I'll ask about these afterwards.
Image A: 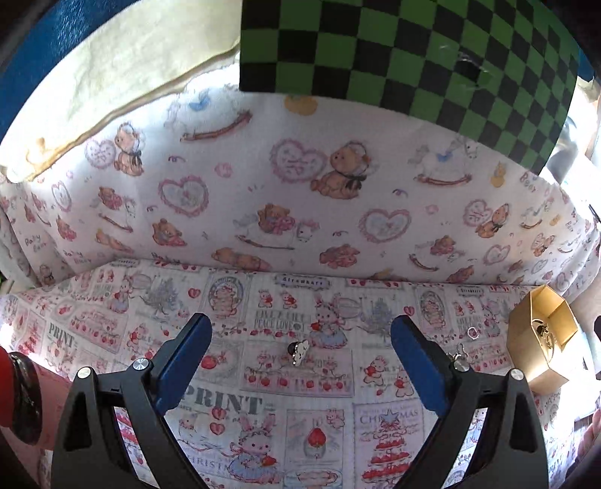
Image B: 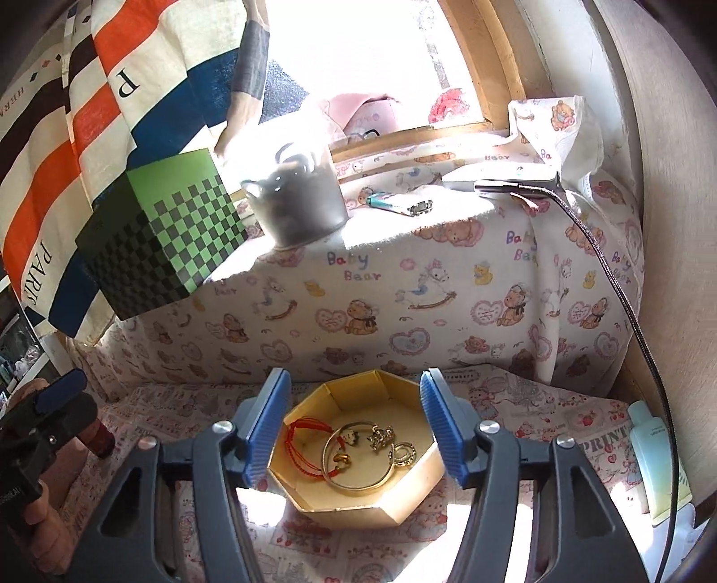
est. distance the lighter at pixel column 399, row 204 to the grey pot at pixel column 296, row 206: 0.08 m
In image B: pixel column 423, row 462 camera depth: 0.13 m
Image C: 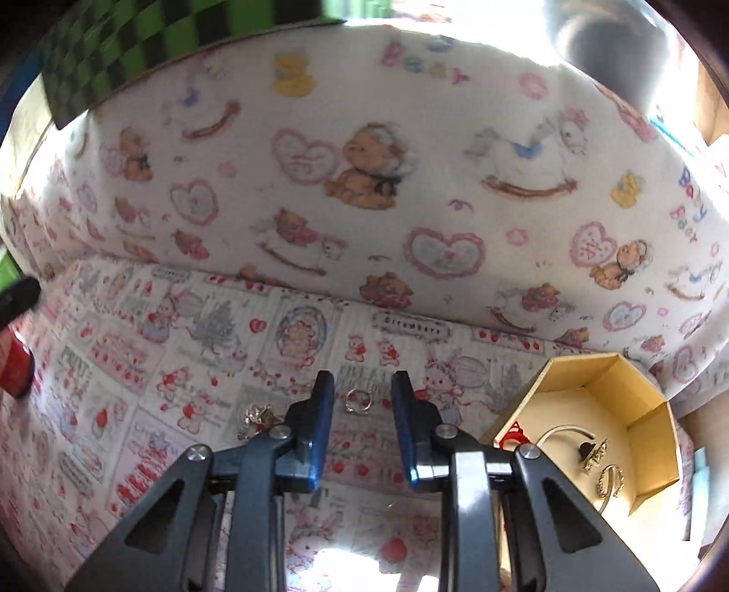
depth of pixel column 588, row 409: 0.12 m
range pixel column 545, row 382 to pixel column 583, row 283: 0.05 m
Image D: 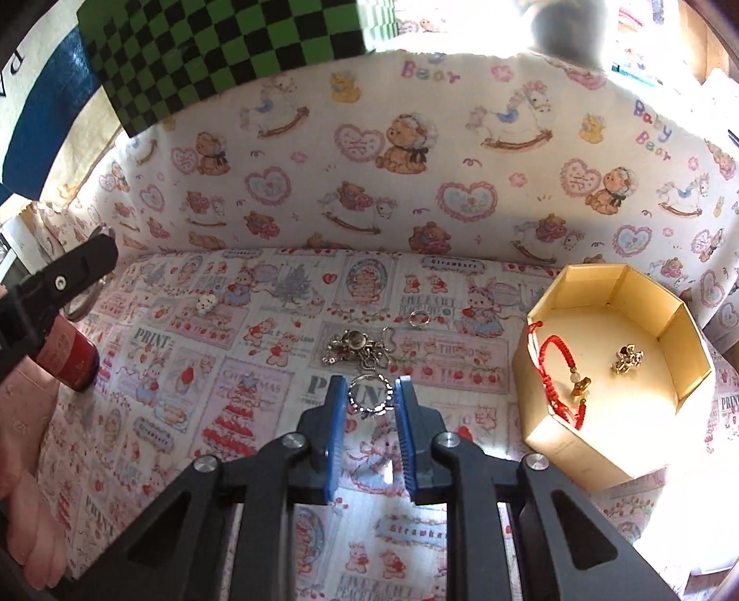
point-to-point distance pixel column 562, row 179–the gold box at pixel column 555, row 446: 0.14 m
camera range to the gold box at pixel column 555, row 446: 0.10 m
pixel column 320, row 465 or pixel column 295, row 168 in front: pixel column 320, row 465
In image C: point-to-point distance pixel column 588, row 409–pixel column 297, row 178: 0.20 m
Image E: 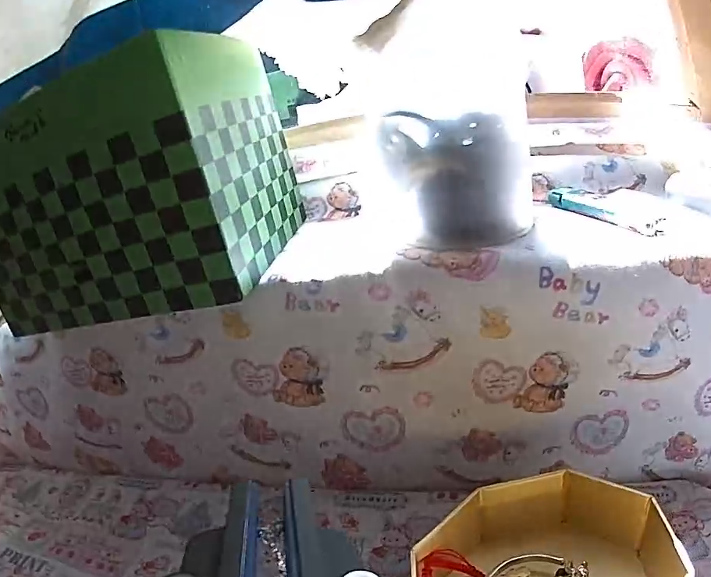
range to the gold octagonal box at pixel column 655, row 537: 0.17 m
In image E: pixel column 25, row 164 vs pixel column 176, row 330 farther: pixel column 176, row 330
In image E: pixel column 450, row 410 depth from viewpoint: 0.25 m
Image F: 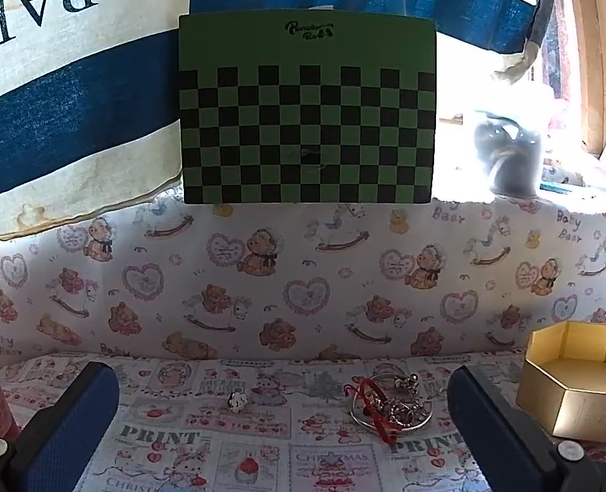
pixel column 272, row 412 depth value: 0.25 m
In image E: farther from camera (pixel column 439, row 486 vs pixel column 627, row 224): pixel column 439, row 486
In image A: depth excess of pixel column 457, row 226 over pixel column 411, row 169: 0.03 m
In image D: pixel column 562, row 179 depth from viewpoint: 0.13 m
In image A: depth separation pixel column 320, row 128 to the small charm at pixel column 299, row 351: 0.04 m
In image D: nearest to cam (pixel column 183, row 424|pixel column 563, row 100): pixel column 563, row 100
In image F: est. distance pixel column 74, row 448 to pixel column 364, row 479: 0.18 m
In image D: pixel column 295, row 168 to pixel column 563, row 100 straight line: 0.16 m
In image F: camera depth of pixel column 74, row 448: 0.07 m
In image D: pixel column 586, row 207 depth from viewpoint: 0.14 m
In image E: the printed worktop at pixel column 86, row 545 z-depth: 0.24 m
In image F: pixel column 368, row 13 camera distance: 0.22 m
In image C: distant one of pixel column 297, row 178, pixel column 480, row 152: pixel column 297, row 178
